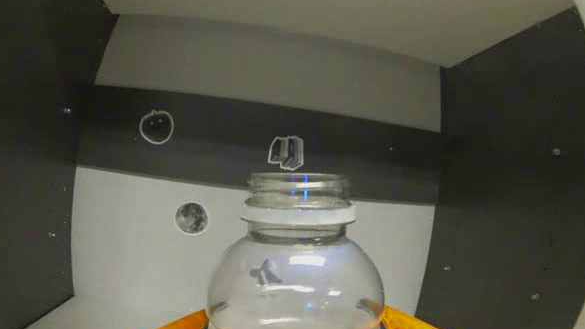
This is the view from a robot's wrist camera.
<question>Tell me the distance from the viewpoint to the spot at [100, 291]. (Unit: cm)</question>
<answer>32.5</answer>
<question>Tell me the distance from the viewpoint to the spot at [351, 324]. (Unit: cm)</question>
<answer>8.9</answer>
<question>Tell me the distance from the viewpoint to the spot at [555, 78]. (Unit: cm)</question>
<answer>21.2</answer>
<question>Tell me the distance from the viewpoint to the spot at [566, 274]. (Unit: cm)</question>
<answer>17.3</answer>
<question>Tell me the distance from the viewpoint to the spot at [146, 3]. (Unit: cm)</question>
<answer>30.9</answer>
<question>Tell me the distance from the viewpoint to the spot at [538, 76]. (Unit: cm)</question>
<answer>23.7</answer>
